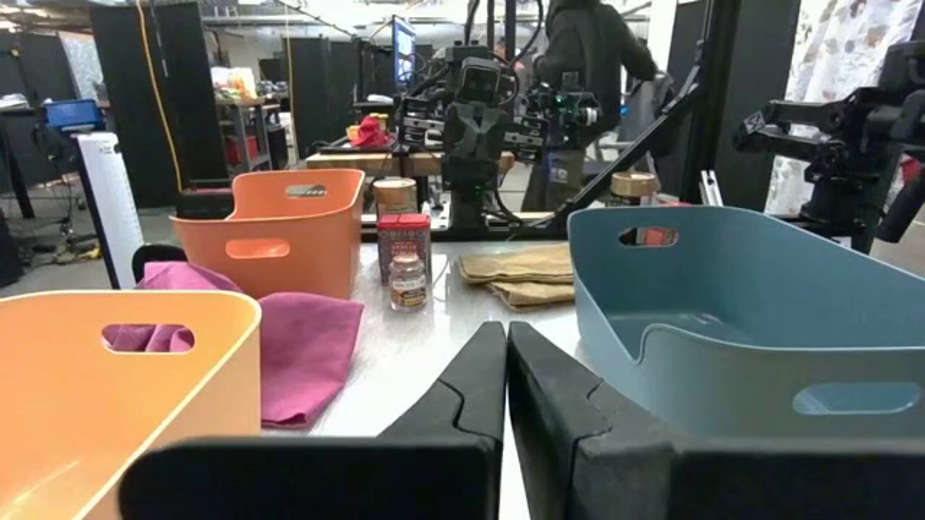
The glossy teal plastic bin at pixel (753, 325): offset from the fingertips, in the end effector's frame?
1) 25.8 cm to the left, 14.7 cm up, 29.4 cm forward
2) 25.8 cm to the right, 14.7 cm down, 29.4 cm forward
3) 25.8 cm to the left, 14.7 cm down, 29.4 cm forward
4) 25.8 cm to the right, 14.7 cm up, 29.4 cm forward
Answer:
2) 25.8 cm to the right, 14.7 cm down, 29.4 cm forward
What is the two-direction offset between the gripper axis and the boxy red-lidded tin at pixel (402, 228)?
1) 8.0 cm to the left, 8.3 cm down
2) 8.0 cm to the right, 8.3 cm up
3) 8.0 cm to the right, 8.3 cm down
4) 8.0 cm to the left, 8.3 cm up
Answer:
1) 8.0 cm to the left, 8.3 cm down
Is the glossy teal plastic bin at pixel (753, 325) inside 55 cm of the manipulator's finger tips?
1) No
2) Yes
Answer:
2) Yes
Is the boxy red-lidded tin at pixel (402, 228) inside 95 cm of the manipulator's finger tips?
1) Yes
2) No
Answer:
1) Yes
